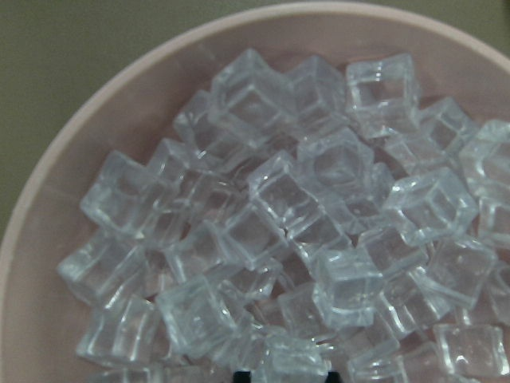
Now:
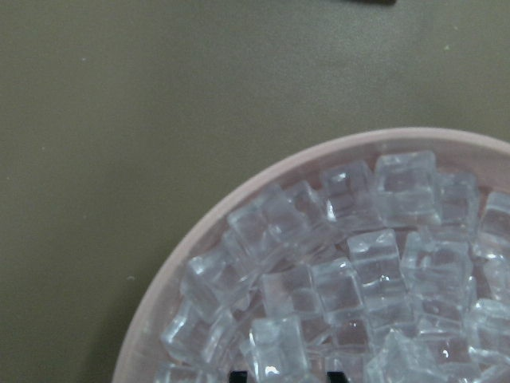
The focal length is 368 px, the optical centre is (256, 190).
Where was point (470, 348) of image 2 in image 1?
[403, 235]
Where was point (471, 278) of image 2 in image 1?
[376, 165]
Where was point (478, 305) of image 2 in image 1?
[395, 189]
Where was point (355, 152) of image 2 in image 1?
[166, 80]
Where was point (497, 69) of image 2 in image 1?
out of view
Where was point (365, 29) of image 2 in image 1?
out of view
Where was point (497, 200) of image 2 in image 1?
[357, 71]
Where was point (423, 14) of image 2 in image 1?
out of view
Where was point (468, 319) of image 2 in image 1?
[389, 207]
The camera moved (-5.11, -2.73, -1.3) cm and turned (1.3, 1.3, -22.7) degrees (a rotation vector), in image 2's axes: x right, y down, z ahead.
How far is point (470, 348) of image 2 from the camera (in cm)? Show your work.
In image 1: (403, 235)
Lens distortion: small
Corrected for the turn = (403, 235) rotated by (-1.3, -1.3, 22.7) degrees = (364, 294)
Shift in x = 364 − 470 = -106 px
Pixels from centre = 364 − 256 = 108 px
Depth = (focal length × move right − pixels from centre × move ahead) / shift = (368 × (-5.11) − 108 × (-1.3)) / (-106) = (-1880.48 − (-140.4)) / (-106) = -1740.08 / (-106) = 16.4 cm
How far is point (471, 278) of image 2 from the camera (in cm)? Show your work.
In image 1: (376, 165)
Lens distortion: small
Corrected for the turn = (376, 165) rotated by (-1.3, -1.3, 22.7) degrees = (366, 220)
Shift in x = 366 − 471 = -105 px
Pixels from centre = 366 − 256 = 110 px
Depth = (focal length × move right − pixels from centre × move ahead) / shift = (368 × (-5.11) − 110 × (-1.3)) / (-105) = (-1880.48 − (-143)) / (-105) = -1737.48 / (-105) = 16.5 cm
